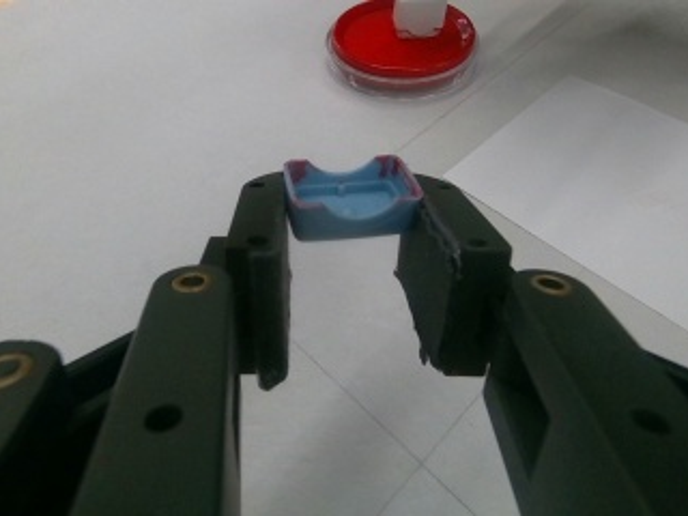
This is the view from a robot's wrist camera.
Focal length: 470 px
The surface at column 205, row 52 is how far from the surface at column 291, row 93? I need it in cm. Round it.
7

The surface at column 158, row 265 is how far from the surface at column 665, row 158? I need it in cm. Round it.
22

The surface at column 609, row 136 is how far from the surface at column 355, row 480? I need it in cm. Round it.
19

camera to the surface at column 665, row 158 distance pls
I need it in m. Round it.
0.21

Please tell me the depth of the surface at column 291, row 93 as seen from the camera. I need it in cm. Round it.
24

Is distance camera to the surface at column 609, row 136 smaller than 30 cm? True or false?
true

